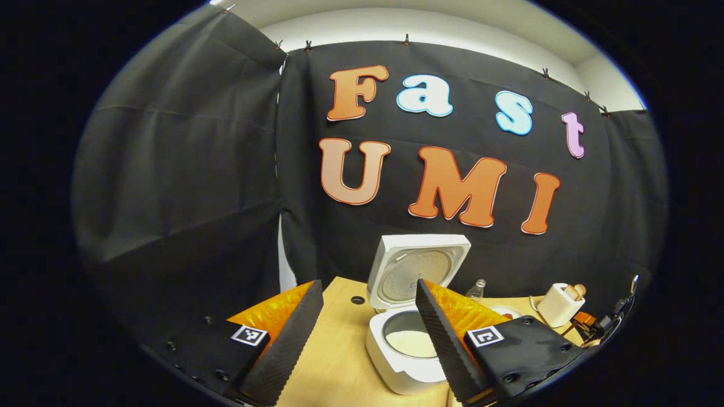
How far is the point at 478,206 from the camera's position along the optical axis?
2.268 feet

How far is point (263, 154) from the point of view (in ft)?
2.660

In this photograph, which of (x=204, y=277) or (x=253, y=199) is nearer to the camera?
(x=204, y=277)

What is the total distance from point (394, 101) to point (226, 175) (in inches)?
28.79

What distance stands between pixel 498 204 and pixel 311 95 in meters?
1.002

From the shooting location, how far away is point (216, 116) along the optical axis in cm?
50.3

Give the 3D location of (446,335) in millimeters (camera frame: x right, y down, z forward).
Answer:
(42, 76, 74)

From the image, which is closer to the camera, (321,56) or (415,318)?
(415,318)

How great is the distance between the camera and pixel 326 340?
0.468m

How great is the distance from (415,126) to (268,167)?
2.248ft

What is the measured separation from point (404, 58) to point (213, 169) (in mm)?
933

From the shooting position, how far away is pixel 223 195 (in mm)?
594

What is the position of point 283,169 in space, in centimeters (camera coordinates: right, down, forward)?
(-38.5, -19.1, 91.7)

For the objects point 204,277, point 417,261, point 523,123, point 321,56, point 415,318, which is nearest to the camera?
point 417,261

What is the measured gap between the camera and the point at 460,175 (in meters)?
0.691

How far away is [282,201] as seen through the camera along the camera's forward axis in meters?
0.967

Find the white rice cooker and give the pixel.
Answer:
(398, 369)

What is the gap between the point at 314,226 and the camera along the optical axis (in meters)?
1.015
